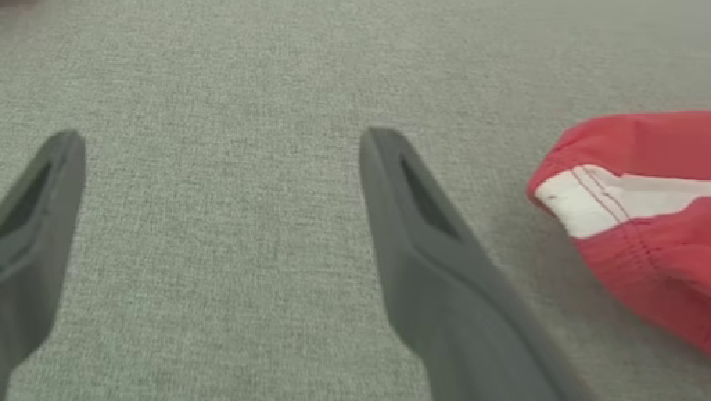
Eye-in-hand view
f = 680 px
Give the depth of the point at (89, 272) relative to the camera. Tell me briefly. Seen from the camera, the point at (89, 272) lies at a depth of 8.6 in.
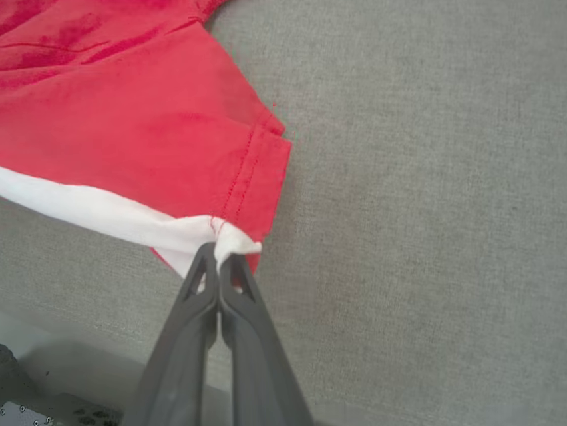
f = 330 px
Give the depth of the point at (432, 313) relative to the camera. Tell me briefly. Seen from the camera, the point at (432, 313) lies at a depth of 7.9 in.
